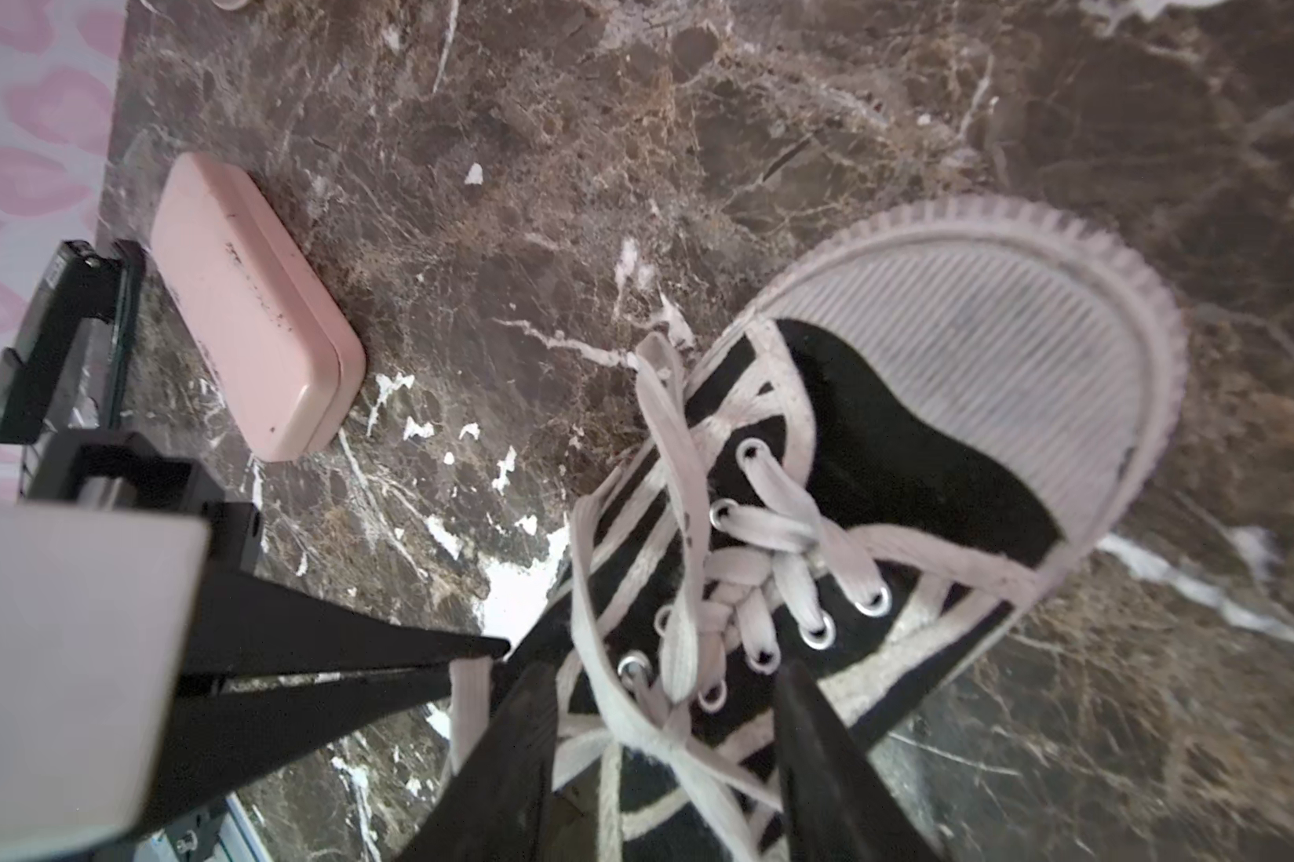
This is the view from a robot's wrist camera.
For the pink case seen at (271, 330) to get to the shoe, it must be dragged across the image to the right.
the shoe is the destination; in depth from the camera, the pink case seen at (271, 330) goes closer
